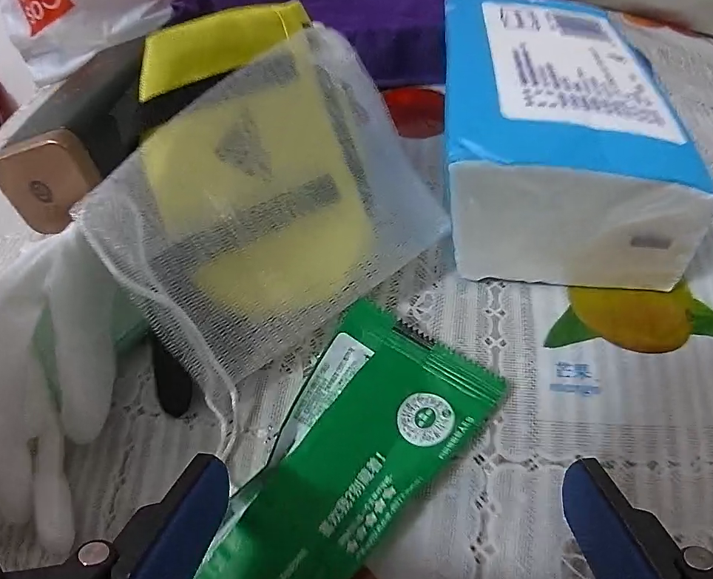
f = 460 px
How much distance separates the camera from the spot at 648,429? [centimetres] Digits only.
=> 11.6
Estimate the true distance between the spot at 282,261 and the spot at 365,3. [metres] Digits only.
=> 0.334
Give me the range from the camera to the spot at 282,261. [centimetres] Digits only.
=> 14.9
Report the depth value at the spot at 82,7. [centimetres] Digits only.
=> 35.0
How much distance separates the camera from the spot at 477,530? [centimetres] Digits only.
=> 11.0
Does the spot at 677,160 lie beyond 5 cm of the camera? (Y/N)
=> Y
